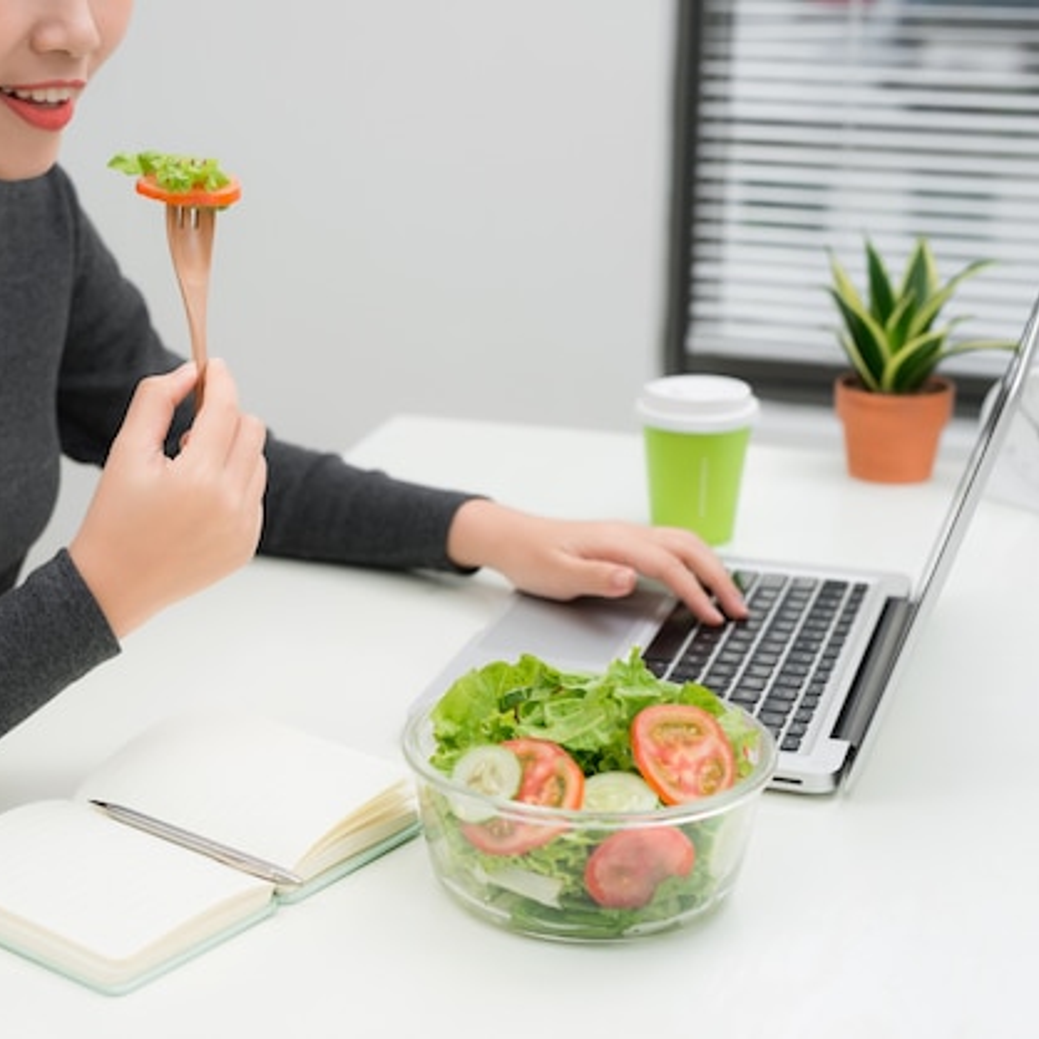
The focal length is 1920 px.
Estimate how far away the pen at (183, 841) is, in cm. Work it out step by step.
Opposite edges: (89, 800), (299, 884)
Physical size across the line of sight ~ 11.7 cm
Apparent size = sqrt((299 - 89)**2 + (884 - 800)**2) = 226 px
Depth = focal length * physical size / apparent size = 1920 * 11.7 / 226 = 99.4 cm
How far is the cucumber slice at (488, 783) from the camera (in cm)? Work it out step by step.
Opposite edges: (483, 744), (483, 821)
Physical size across the line of sight ~ 3.7 cm
Apparent size = 821 - 744 = 77 px
Depth = focal length * physical size / apparent size = 1920 * 3.7 / 77 = 92.3 cm
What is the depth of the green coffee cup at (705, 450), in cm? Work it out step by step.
Opposite edges: (714, 375), (714, 547)
Physical size across the line of sight ~ 13.2 cm
Apparent size = 547 - 375 = 172 px
Depth = focal length * physical size / apparent size = 1920 * 13.2 / 172 = 147.3 cm
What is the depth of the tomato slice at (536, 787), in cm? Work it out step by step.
Opposite edges: (550, 741), (499, 855)
Physical size across the line of sight ~ 5.9 cm
Apparent size = sqrt((550 - 499)**2 + (855 - 741)**2) = 125 px
Depth = focal length * physical size / apparent size = 1920 * 5.9 / 125 = 90.6 cm
